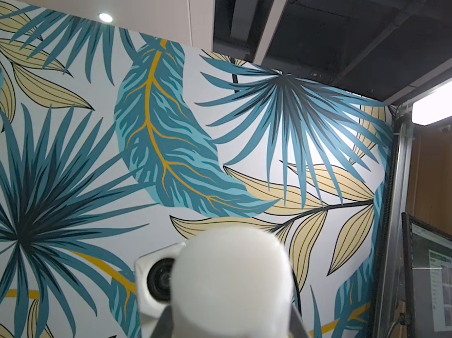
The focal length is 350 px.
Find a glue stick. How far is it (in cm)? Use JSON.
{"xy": [230, 279], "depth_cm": 6.5}
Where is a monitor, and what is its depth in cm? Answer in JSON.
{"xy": [438, 329], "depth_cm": 62.8}
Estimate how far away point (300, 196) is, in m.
0.770
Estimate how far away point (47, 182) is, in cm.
73.8
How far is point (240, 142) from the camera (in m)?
0.781
